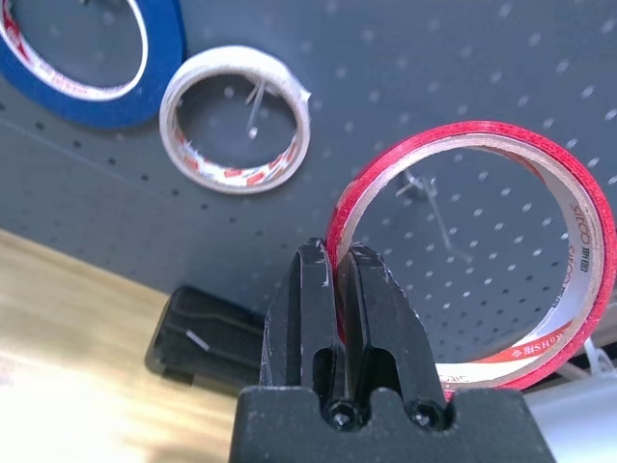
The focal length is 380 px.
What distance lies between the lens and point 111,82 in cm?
22.9

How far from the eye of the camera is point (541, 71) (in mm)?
216

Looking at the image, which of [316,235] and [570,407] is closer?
[316,235]

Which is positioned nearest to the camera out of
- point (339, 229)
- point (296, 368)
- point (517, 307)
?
point (296, 368)

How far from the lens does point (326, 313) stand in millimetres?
87

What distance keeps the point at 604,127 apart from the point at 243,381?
0.335 m

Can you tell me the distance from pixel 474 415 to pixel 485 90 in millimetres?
214

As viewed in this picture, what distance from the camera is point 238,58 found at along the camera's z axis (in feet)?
0.651

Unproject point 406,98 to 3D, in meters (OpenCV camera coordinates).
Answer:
(0.059, -0.081, 0.230)

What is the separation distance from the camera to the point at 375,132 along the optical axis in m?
0.247

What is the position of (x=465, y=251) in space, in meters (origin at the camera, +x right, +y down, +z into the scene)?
(0.131, 0.017, 0.318)

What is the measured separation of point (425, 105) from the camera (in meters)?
0.233

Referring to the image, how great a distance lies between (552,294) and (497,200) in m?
0.138

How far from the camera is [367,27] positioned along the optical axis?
0.669ft

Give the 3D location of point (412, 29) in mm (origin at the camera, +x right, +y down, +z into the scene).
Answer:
(56, -109, 203)

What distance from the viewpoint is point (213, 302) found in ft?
1.235

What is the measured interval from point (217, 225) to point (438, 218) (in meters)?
0.176

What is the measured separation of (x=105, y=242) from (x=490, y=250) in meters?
0.333

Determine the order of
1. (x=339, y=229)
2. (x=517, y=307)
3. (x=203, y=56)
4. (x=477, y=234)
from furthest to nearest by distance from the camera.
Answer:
(x=517, y=307), (x=477, y=234), (x=203, y=56), (x=339, y=229)

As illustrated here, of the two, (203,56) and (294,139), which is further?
(294,139)

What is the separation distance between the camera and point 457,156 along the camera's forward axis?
256 mm

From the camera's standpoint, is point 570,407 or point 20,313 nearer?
point 20,313

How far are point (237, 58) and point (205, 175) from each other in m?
0.078
